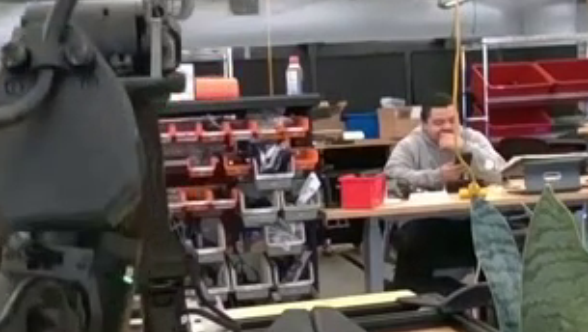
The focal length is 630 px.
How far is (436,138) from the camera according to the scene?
11.203 ft

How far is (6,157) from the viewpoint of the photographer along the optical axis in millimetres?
232

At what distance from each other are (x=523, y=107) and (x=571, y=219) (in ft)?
16.94

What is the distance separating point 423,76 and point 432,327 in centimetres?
490.0

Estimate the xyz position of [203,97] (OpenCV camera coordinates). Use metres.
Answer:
(-0.416, -0.304, 2.823)

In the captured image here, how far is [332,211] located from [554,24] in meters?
3.95

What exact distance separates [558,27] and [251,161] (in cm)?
421.8

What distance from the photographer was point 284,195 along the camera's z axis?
276.2 centimetres

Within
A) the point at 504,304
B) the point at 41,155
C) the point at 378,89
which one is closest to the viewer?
the point at 41,155

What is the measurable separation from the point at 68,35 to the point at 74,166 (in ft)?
0.17

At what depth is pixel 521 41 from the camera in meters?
5.61

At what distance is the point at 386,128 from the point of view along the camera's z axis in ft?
16.96

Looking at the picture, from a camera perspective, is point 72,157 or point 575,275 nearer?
point 72,157

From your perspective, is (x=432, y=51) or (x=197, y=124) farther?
(x=432, y=51)

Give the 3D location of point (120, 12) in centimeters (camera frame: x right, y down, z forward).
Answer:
(-8.8, -7.6, 31.3)

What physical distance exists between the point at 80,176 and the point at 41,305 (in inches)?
2.27

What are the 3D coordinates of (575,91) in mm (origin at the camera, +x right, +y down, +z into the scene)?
(2225, -574, 5179)

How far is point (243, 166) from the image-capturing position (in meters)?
2.73

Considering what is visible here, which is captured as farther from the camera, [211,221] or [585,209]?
[585,209]

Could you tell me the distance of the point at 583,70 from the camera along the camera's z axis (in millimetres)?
5210

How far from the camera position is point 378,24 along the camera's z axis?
18.569 ft

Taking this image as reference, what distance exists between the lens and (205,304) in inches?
32.47

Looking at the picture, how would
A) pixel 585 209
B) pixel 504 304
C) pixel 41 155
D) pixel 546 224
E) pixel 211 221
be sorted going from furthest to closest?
pixel 585 209 > pixel 211 221 > pixel 504 304 > pixel 546 224 > pixel 41 155
